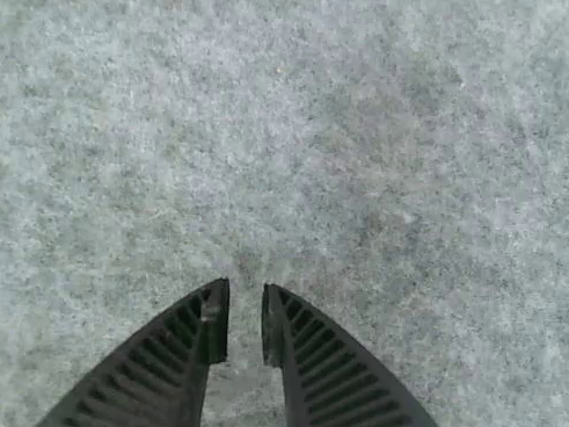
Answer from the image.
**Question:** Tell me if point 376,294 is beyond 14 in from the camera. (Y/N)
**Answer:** N

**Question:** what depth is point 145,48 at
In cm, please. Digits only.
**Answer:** 15

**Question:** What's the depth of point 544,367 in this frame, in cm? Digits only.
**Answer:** 17

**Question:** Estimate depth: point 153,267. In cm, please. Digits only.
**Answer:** 14

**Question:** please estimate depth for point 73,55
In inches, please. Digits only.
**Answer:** 6

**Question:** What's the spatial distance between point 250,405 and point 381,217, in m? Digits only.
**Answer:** 0.07

